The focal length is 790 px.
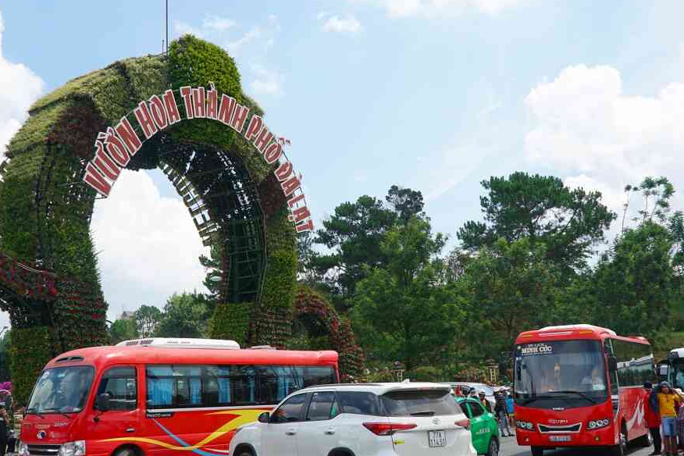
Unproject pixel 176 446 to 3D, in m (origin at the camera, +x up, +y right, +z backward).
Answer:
(-4.35, -3.29, -15.93)

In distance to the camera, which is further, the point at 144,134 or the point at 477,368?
the point at 477,368

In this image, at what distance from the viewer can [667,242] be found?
53.4 m

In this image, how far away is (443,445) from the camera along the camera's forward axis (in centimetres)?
1123

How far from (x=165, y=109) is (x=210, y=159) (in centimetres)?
406

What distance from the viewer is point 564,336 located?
18801 millimetres

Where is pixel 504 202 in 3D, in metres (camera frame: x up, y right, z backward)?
(2.40, 15.32, -74.98)

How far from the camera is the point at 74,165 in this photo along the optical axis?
25.5 m

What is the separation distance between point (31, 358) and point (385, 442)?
55.1 ft

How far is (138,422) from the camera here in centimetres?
1520

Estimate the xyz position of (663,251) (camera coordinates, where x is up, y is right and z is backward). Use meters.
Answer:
(-1.57, 21.15, -52.14)

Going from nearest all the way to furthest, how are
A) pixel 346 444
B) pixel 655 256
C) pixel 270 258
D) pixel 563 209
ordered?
pixel 346 444, pixel 270 258, pixel 655 256, pixel 563 209

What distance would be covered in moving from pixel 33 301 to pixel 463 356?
28.3m

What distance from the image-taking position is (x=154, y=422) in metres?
15.6

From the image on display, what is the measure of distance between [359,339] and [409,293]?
3.80m

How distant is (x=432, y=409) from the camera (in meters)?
11.4

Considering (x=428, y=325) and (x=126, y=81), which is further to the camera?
(x=428, y=325)

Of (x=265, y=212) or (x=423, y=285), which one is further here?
(x=423, y=285)

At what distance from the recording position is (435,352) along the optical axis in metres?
43.9

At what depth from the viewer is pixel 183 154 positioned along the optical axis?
31239mm

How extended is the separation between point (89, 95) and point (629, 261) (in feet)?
124

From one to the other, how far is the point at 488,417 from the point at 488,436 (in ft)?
1.52

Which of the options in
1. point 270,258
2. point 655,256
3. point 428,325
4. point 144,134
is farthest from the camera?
point 655,256
